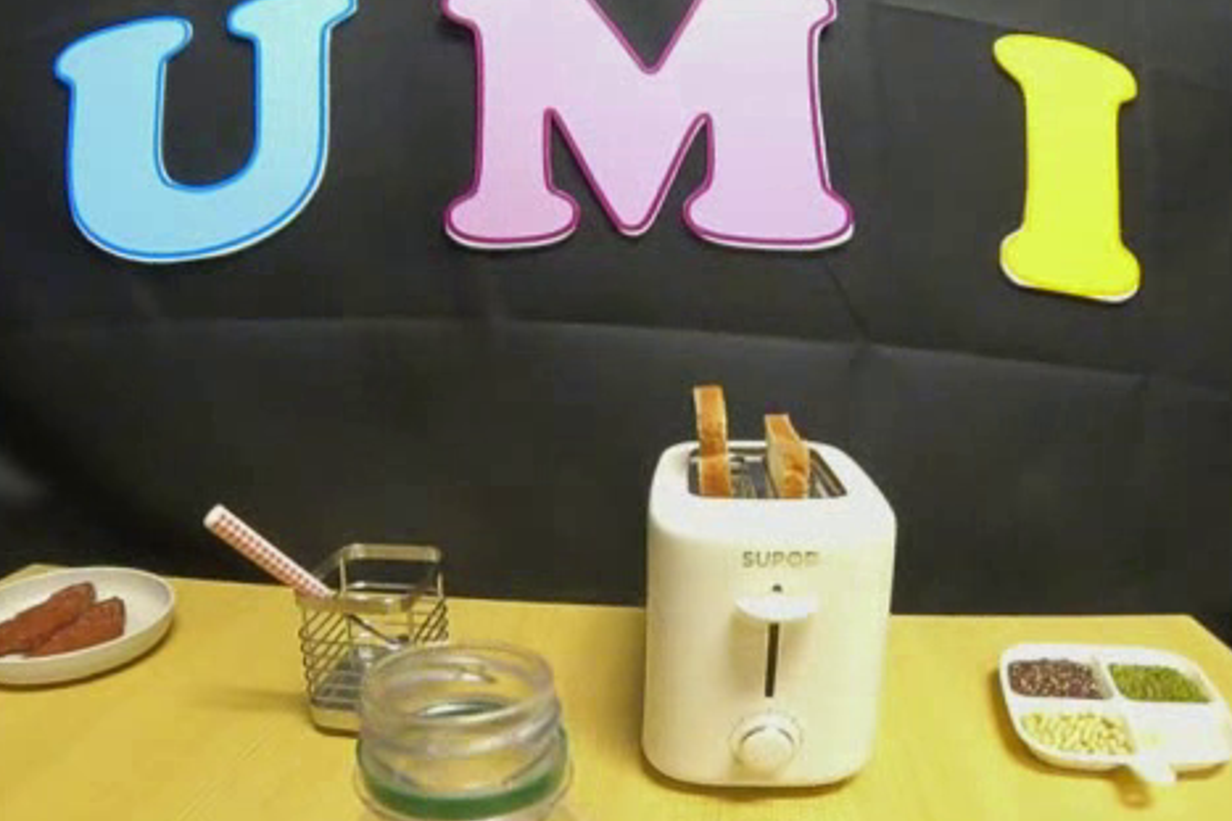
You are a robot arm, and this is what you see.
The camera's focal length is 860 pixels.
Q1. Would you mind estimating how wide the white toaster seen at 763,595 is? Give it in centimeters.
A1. ~11.8 centimeters

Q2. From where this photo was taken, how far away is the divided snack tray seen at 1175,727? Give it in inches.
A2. ~15.6 inches

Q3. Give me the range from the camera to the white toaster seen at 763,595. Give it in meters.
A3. ~0.386 meters

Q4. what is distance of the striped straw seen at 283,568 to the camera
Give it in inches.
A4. ~18.1 inches

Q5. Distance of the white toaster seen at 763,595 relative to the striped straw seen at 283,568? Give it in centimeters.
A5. ~25.4 centimeters

